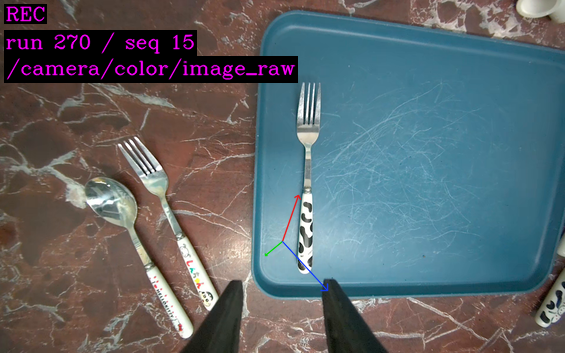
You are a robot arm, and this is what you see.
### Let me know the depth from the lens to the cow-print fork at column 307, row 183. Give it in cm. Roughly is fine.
20

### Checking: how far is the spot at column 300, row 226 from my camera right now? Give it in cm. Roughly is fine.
21

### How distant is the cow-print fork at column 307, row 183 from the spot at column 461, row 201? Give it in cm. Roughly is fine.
19

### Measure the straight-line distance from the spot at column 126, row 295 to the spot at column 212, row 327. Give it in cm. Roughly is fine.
21

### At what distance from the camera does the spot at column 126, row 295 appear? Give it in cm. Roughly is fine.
21

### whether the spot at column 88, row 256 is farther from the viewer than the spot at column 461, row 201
No

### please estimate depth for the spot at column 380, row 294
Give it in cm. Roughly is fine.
23

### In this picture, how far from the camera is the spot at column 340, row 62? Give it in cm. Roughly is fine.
20

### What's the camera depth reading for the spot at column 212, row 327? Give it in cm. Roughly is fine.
6

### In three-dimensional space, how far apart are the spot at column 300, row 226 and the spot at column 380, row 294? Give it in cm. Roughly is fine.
13

